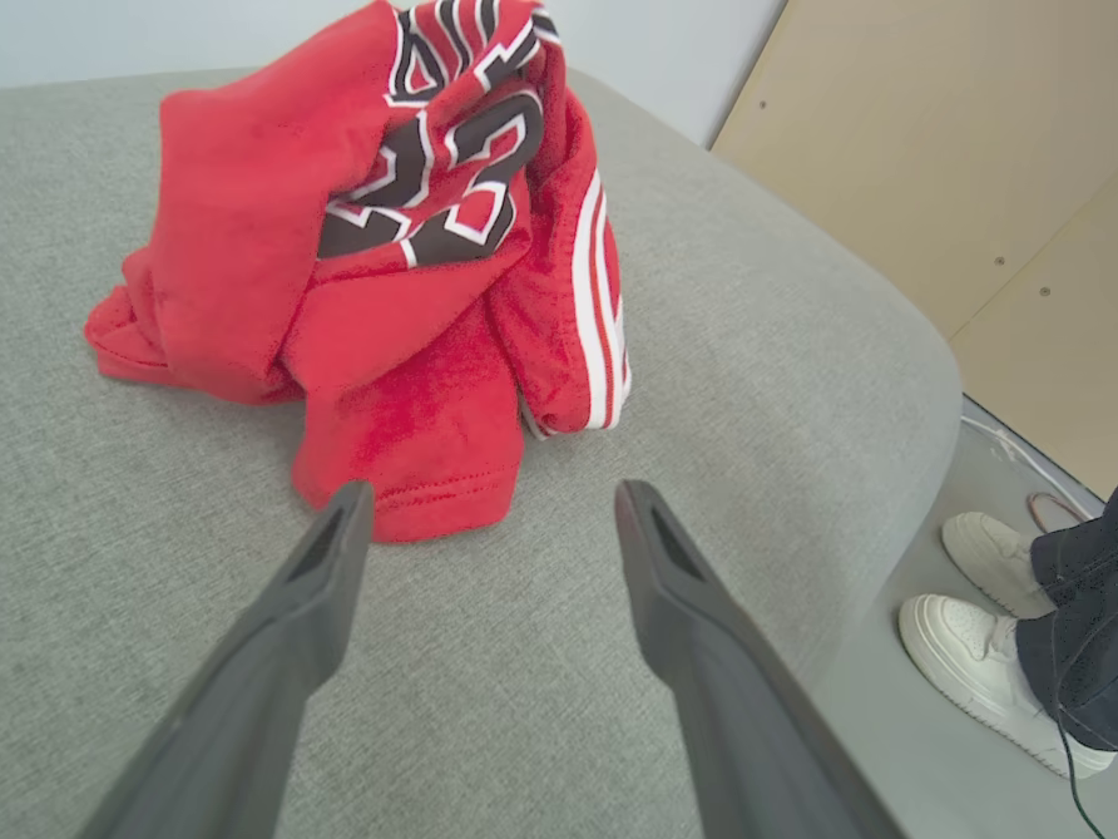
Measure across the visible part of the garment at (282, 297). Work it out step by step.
True size ≈ 17.7 cm
Endpoints: (90, 341), (608, 223)
Size in the image = √((608 - 90)² + (341 - 223)²) = 531 px
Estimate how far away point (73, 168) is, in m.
0.271
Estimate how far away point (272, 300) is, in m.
0.165
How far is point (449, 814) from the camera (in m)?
0.165
